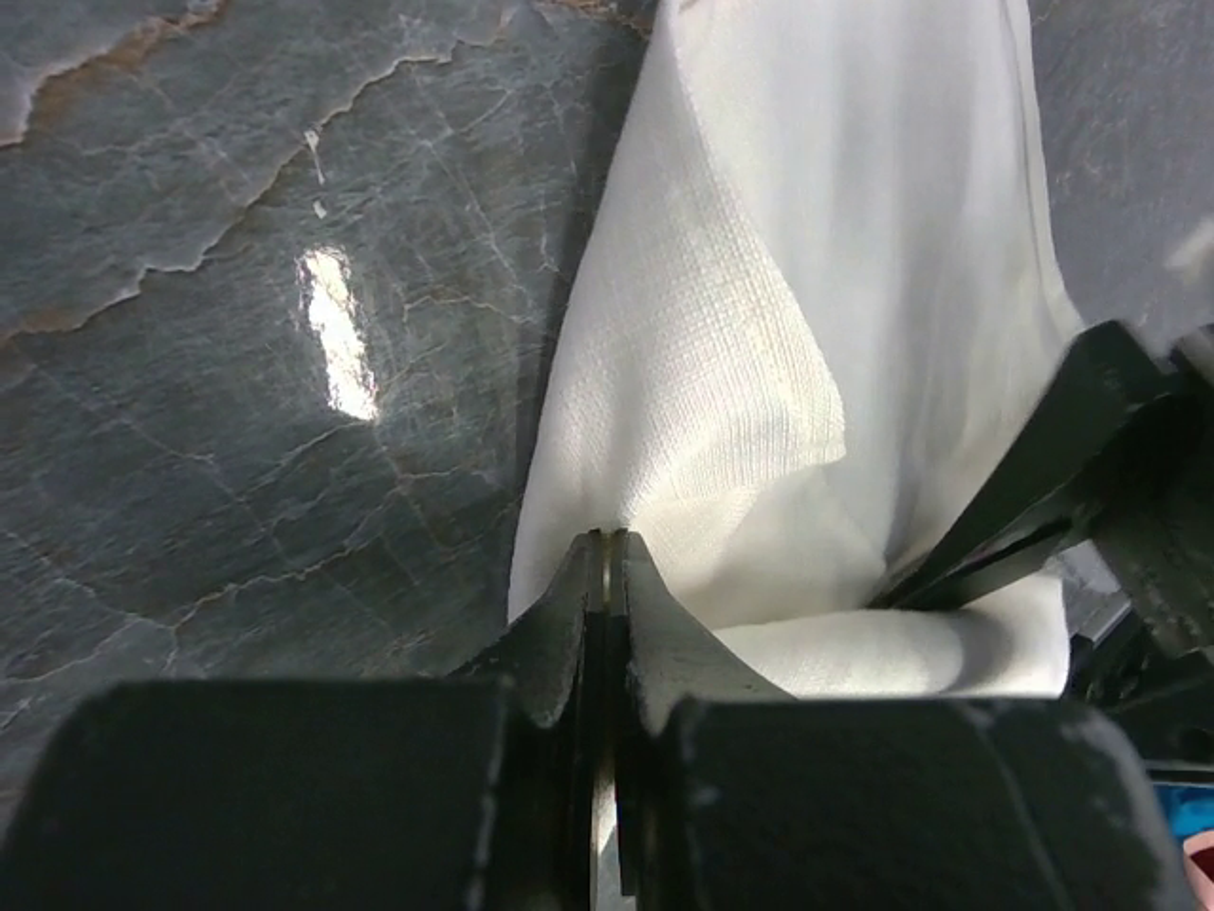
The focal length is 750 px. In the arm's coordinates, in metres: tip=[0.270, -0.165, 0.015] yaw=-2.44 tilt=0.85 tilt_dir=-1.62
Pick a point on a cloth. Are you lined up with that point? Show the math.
Cloth: at (841, 245)
Where the gripper would land if it went straight down: (583, 538)
Offset right in the image ~ 0.071 m
Offset up in the image ~ 0.059 m
Image right, in the arm's axes = (cos(yaw), sin(yaw)) = (cos(-2.44), sin(-2.44)) = (-0.764, -0.645)
Image up, in the arm's axes = (-sin(yaw), cos(yaw)) = (0.645, -0.764)
Move = offset right * image right + offset up * image up = 0.071 * (-0.764, -0.645) + 0.059 * (0.645, -0.764) = (-0.016, -0.091) m
Target = tip + move = (0.270, -0.165) + (-0.016, -0.091) = (0.254, -0.256) m
Distance to move = sqrt((-0.016)**2 + (-0.091)**2) = 0.092 m
Lined up (within 0.02 m)? 0.092 >= 0.02, so no
